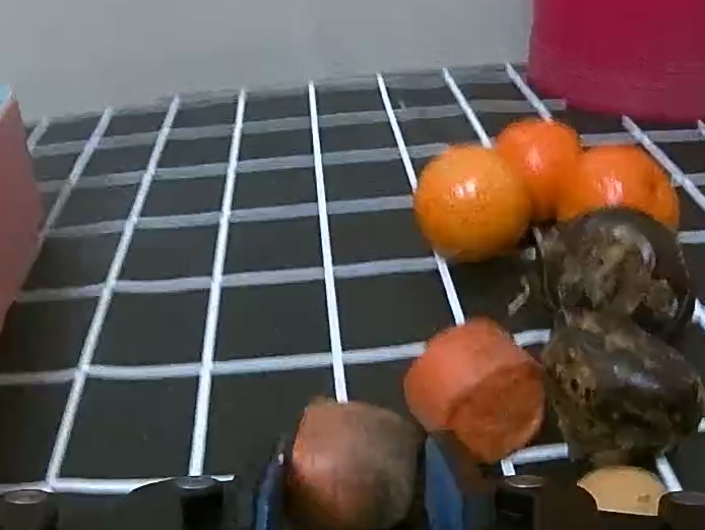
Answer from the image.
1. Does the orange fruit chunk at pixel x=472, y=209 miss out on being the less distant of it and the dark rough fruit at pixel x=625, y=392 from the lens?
yes
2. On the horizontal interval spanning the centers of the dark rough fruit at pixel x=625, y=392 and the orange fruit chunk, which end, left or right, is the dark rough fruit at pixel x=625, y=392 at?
right
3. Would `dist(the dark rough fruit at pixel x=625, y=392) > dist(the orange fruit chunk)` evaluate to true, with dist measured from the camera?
no
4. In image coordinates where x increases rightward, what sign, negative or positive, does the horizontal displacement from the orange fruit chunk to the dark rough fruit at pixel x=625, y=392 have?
positive
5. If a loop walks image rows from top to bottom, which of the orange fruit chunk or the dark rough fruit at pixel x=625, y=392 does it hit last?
the dark rough fruit
